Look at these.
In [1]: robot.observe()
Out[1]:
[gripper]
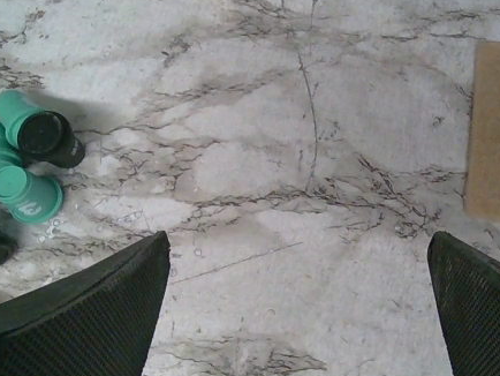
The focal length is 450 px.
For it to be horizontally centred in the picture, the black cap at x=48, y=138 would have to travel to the right.
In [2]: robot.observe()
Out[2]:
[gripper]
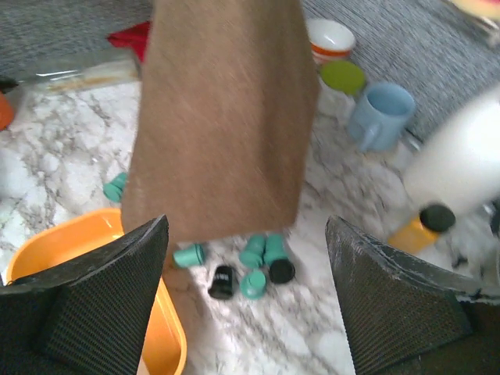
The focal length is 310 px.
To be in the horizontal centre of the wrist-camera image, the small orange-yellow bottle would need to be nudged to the left.
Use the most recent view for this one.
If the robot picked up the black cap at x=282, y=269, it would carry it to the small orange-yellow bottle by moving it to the right in the frame.
